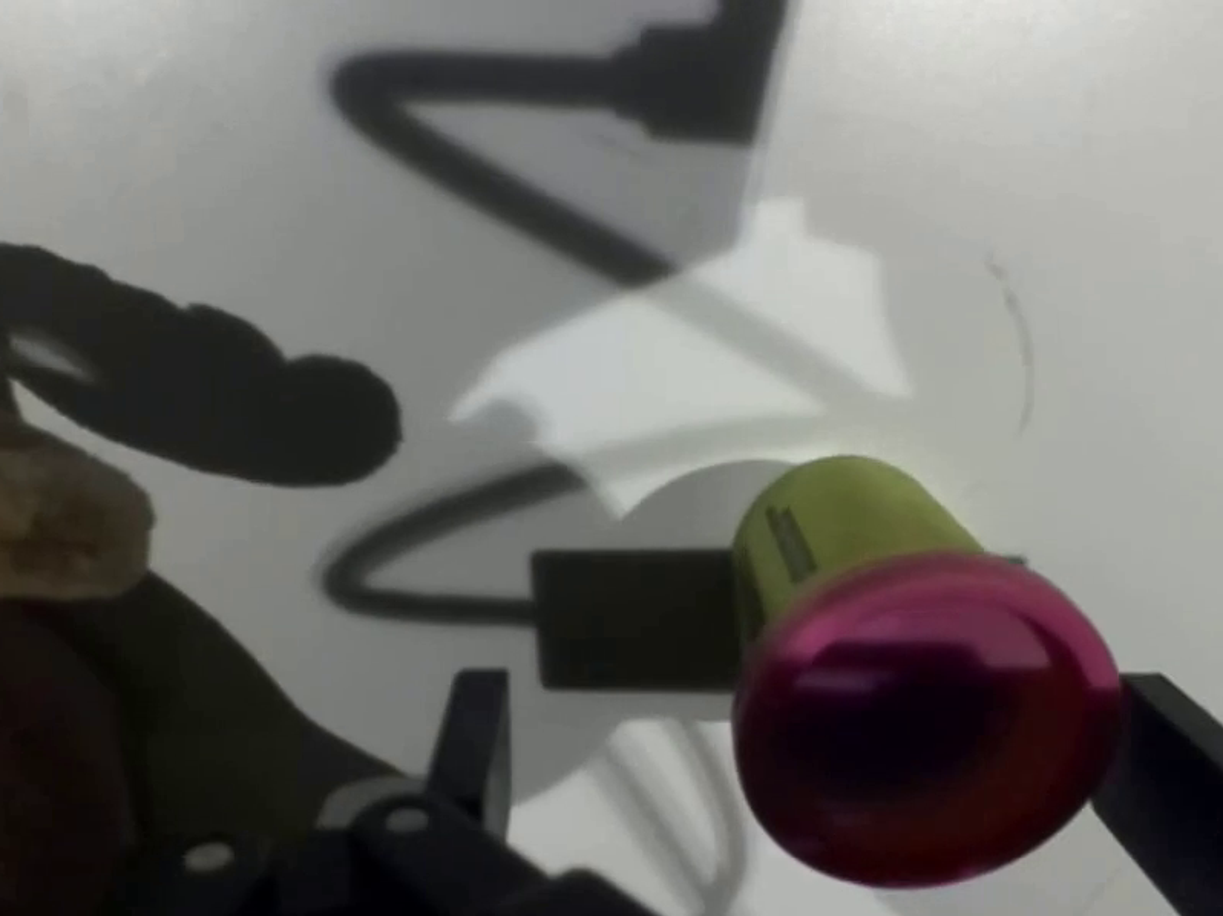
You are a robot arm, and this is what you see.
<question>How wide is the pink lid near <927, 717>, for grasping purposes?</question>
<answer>approximately 5.0 cm</answer>
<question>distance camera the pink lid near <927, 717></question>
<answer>approximately 14.9 cm</answer>
